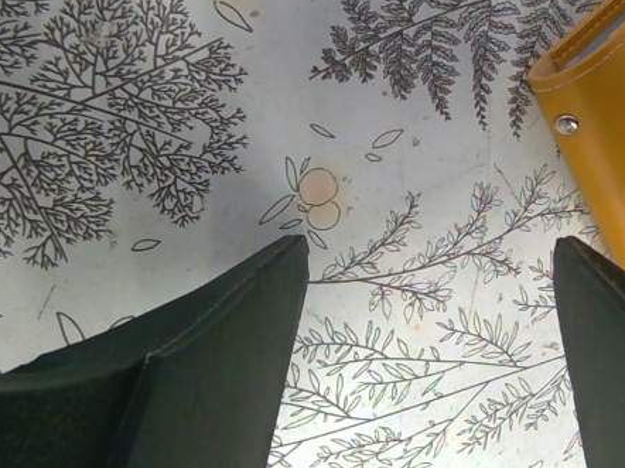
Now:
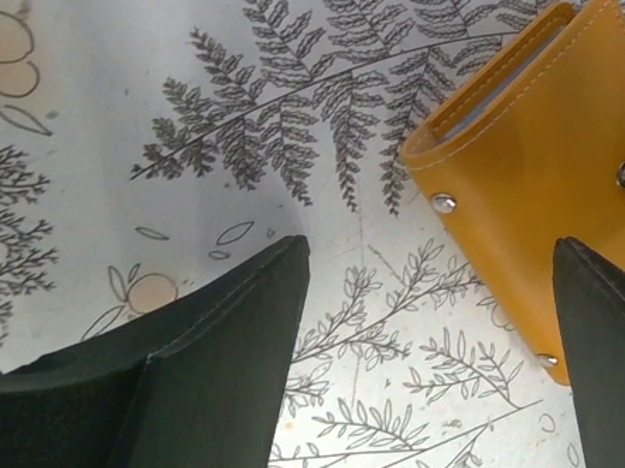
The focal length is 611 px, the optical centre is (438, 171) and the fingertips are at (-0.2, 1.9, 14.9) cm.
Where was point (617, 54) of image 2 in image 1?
out of view
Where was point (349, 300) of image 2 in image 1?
[475, 214]
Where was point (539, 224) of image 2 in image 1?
out of view
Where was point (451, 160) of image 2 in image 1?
[570, 87]
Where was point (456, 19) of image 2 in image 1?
out of view
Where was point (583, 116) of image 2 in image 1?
out of view
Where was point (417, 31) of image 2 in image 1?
out of view
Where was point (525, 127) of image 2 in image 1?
out of view
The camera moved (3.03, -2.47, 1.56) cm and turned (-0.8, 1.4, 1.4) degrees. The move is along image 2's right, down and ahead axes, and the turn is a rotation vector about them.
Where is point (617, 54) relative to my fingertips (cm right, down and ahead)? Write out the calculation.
In image 1: out of view, so can't triangulate
Depth ~ 17.7 cm
Right of the camera = (x - centre x) * depth / focal length = (617 - 438) * 17.7 / 611 = 5.2 cm
Down from the camera = (y - centre y) * depth / focal length = (54 - 171) * 17.7 / 611 = -3.4 cm
Offset = (right, down, depth) - fingertips = (5.2, -3.4, 17.7) - (-0.2, 1.9, 14.9) = (5.4, -5.3, 2.8) cm
If I closed now, would that point be between the fingertips? no
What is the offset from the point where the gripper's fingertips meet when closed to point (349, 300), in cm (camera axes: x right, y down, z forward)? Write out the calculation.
In image 1: (475, 214)
Lens distortion: small
Without the rotation = (475, 214) rotated by (0.8, -1.4, -1.4) degrees = (461, 205)
Disparity in x = 461 - 349 = 112 px
Pixels from centre = 461 - 438 = 23 px
Depth = (focal length * move right - pixels from centre * move ahead) / disparity = (611 * 3.03 - 23 * 1.56) / 112 = (1851.33 - 35.88) / 112 = 1815.45 / 112 = 16.2 cm
Right of the camera = (x - centre x) * depth / focal length = (349 - 438) * 16.2 / 611 = -2.4 cm
Down from the camera = (y - centre y) * depth / focal length = (300 - 171) * 16.2 / 611 = 3.4 cm
Offset = (right, down, depth) - fingertips = (-2.4, 3.4, 16.2) - (-0.2, 1.9, 14.9) = (-2.2, 1.5, 1.3) cm
If I closed now, would that point be between the fingertips? no
